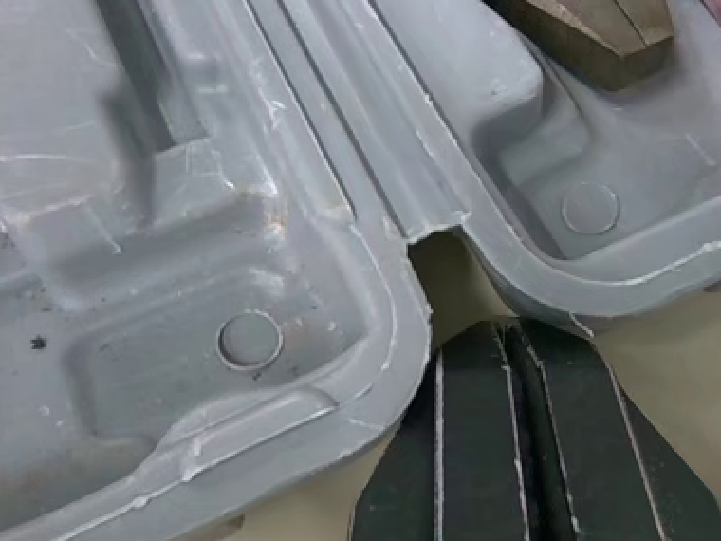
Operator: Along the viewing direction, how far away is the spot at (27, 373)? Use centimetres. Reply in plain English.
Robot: I'd say 9.5cm.
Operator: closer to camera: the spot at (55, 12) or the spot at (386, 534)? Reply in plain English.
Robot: The spot at (386, 534) is nearer the lens.
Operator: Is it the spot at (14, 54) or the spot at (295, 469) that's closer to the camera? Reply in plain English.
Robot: Going with the spot at (295, 469).
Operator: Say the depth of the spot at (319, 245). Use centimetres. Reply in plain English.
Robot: Roughly 8.7cm.
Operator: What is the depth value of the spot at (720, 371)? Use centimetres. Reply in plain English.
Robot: 9.6cm, roughly.
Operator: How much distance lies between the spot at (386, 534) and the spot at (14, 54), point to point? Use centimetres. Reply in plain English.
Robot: roughly 8.0cm
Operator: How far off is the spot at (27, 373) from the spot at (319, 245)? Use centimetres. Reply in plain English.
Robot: Somewhere around 4.0cm.
